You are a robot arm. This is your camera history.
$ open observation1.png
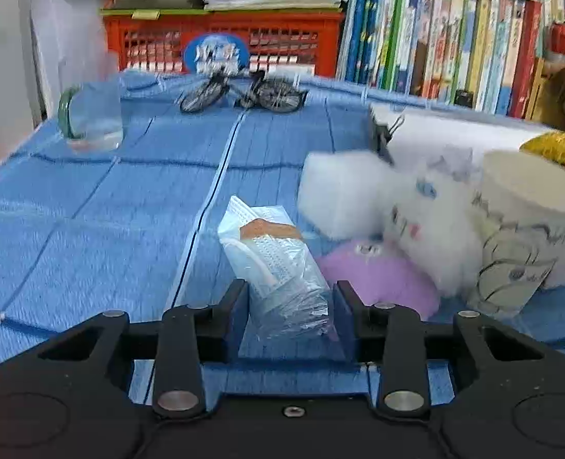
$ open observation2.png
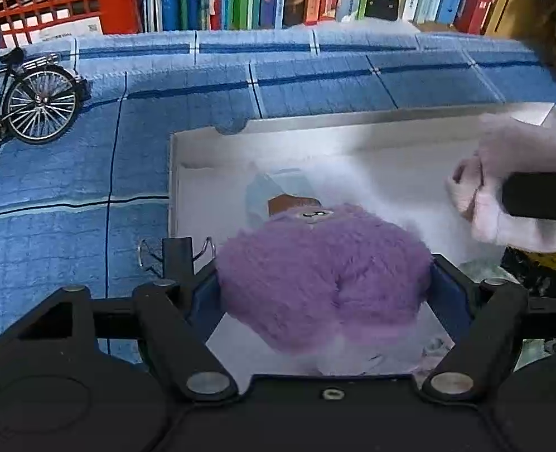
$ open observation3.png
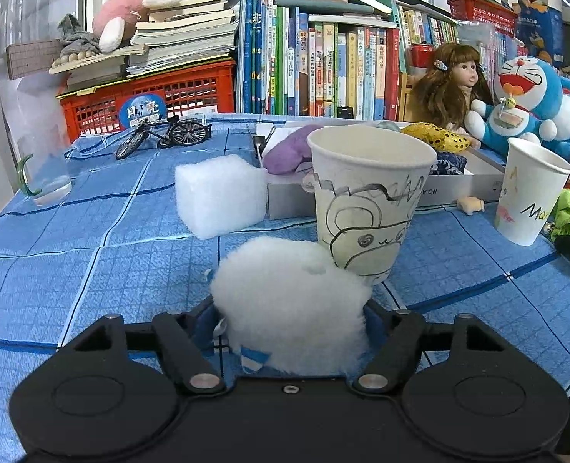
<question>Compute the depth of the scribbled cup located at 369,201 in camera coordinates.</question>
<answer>about 14.4 centimetres</answer>
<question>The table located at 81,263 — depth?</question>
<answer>about 19.7 centimetres</answer>
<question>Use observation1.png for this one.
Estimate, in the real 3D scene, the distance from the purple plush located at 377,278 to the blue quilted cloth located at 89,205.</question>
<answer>about 23.6 centimetres</answer>
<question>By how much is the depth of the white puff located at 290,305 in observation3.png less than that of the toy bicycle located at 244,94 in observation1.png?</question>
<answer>39.1 centimetres</answer>
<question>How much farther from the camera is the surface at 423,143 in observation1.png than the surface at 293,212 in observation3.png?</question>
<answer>17.3 centimetres</answer>
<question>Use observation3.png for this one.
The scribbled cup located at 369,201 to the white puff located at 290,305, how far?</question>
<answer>about 6.7 centimetres</answer>
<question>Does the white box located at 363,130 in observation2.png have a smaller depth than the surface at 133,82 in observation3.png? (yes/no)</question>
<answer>yes</answer>
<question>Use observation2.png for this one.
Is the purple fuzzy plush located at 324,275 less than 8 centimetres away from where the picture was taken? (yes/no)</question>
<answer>no</answer>
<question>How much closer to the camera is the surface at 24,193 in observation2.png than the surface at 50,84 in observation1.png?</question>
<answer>17.7 centimetres</answer>
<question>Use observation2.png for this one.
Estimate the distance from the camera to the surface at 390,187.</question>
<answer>about 26.2 centimetres</answer>
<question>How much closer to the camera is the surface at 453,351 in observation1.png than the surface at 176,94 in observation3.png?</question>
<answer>39.7 centimetres</answer>
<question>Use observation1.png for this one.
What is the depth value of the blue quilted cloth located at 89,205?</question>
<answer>about 29.5 centimetres</answer>
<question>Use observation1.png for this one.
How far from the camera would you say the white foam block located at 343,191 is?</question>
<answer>about 25.1 centimetres</answer>
